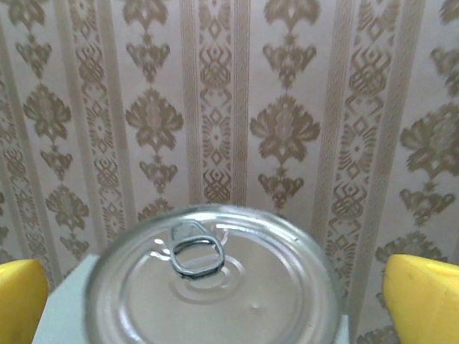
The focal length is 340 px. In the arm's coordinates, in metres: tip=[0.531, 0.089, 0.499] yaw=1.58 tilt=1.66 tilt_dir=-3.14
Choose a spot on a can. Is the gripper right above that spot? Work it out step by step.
Can: pixel (220, 279)
Going straight down, the gripper lands at: (216, 326)
Offset right in the picture: about 0.002 m
Offset up in the picture: about 0.018 m
Picture right, in the arm's axes = (cos(yaw), sin(yaw)) = (cos(1.58), sin(1.58)) = (-0.009, 1.000)
Picture up, in the arm's axes = (-sin(yaw), cos(yaw)) = (-1.000, -0.009)
Move = offset right * picture right + offset up * picture up = 0.002 * (-0.009, 1.000) + 0.018 * (-1.000, -0.009) = (-0.018, 0.002) m
Goal = tip + move = (0.531, 0.089) + (-0.018, 0.002) = (0.513, 0.091) m
Distance to move = sqrt((-0.018)^2 + 0.002^2) = 0.018 m
Lined up (within 0.02 m)? 0.018 < 0.02, so yes
